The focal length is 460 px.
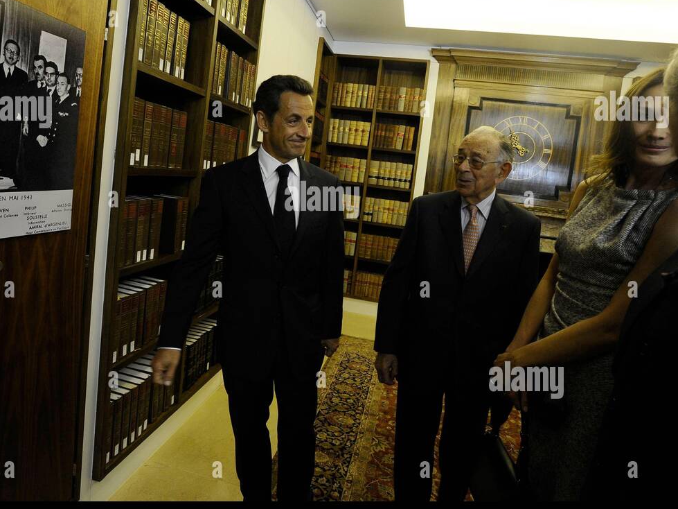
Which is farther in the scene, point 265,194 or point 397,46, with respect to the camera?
point 397,46

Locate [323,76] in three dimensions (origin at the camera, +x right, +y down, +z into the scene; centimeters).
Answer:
(-17, -193, 485)

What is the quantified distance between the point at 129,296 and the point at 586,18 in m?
4.77

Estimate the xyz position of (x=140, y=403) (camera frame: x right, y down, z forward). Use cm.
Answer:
(-95, 70, 217)

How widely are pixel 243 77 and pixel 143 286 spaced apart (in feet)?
4.80

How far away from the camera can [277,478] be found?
2.08m

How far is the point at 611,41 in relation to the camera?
4382mm

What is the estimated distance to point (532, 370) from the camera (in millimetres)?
1430

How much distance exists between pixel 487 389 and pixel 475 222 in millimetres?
628

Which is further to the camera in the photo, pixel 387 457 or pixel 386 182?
pixel 386 182

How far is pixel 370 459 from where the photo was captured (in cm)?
254

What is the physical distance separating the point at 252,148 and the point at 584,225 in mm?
2383

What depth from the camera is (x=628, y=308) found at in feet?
3.45

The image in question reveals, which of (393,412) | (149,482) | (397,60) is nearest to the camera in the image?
(149,482)

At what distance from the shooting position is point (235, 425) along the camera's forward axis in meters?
1.75

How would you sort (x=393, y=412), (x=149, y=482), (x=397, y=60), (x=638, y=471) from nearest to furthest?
(x=638, y=471) → (x=149, y=482) → (x=393, y=412) → (x=397, y=60)

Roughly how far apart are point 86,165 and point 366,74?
15.0 feet

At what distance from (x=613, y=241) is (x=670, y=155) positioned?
26 centimetres

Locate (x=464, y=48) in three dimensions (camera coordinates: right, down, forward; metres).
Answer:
(1.41, -2.33, 5.09)

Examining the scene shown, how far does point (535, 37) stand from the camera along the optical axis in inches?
177

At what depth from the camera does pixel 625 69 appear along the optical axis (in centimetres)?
485

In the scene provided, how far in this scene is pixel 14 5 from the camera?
119 cm
